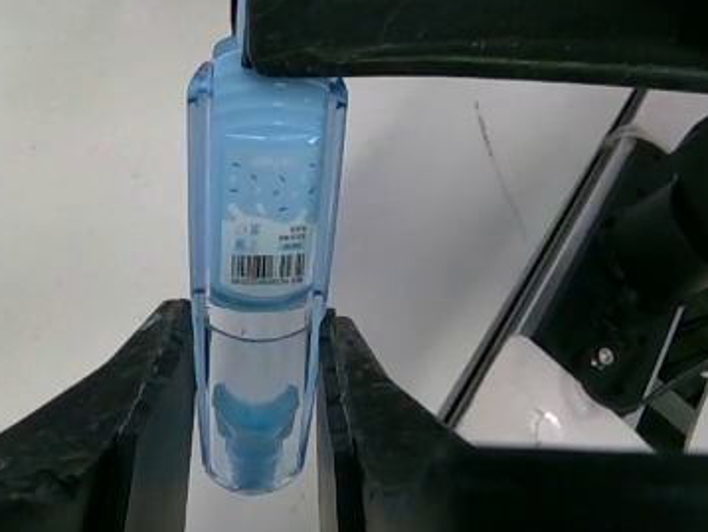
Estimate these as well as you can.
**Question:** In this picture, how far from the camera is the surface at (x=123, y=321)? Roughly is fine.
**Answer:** 35cm.

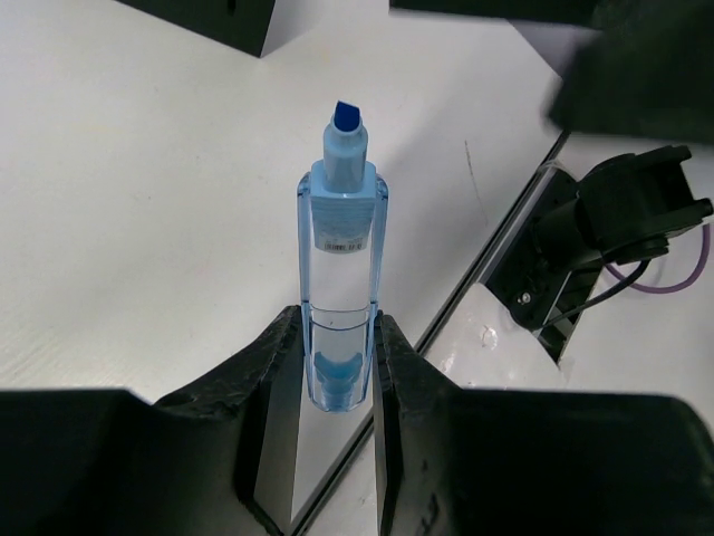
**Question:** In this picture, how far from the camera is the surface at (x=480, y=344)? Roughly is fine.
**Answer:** 40cm.

